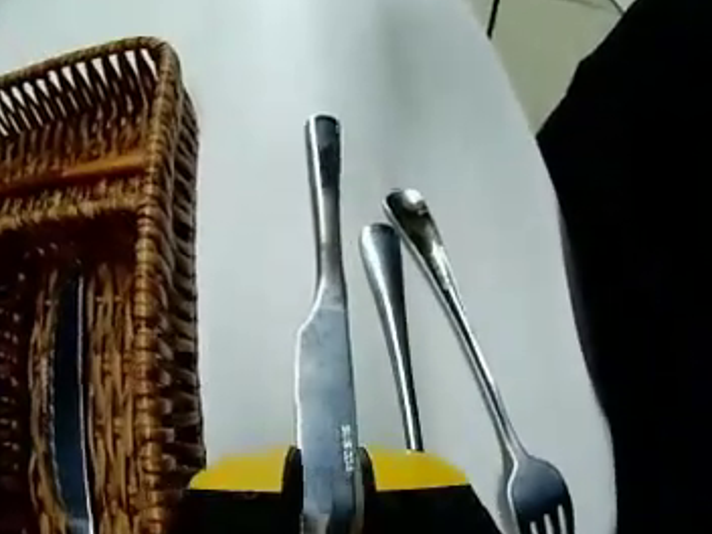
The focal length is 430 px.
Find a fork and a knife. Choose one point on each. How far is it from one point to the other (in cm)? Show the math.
Fork: at (539, 498), depth: about 14.4 cm
Knife: at (322, 365), depth: about 16.7 cm
Gap across the image: about 11.1 cm
Depth gap = 16.7 - 14.4 = 2.3 cm
Distance = sqrt(gap across the image^2 + depth gap^2) = sqrt(11.1^2 + 2.3^2) = 11.3 cm
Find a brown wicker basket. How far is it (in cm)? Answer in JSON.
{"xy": [53, 172], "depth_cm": 19.8}
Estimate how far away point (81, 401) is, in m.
0.157
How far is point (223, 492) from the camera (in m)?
0.080
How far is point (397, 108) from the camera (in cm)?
22.3
